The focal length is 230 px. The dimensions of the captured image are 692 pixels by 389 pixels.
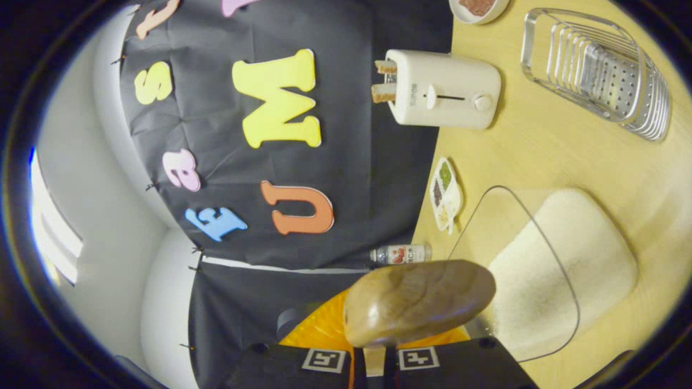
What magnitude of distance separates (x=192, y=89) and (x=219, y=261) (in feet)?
3.479

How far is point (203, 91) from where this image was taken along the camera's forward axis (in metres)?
0.636

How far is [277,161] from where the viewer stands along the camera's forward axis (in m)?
0.814

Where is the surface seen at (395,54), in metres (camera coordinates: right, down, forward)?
(0.080, -0.279, 0.322)

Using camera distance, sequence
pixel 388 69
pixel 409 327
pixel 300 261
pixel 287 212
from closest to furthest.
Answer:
pixel 409 327 → pixel 388 69 → pixel 287 212 → pixel 300 261

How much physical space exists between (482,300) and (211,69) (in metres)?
0.918

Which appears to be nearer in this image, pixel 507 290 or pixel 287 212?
pixel 507 290

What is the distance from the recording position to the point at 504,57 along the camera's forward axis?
9.28 inches

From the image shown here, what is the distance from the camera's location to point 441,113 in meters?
0.306

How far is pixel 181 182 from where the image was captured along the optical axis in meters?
0.916

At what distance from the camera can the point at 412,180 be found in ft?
2.564

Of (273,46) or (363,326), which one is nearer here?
(363,326)

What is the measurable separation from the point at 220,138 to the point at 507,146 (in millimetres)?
907

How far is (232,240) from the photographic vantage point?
3.640 feet

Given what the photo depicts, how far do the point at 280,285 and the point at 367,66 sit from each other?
1077 millimetres

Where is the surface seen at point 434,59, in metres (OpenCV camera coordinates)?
(0.124, -0.228, 0.261)

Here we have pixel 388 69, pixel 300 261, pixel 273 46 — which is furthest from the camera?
pixel 300 261

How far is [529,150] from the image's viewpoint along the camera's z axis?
23.5 cm

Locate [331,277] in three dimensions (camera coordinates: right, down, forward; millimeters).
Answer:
(-80, 463, 1055)

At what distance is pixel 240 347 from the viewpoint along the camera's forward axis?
111.2 centimetres

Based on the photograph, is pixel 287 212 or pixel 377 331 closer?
pixel 377 331

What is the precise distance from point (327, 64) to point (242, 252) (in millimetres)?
1113

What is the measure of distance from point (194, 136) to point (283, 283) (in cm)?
86.0
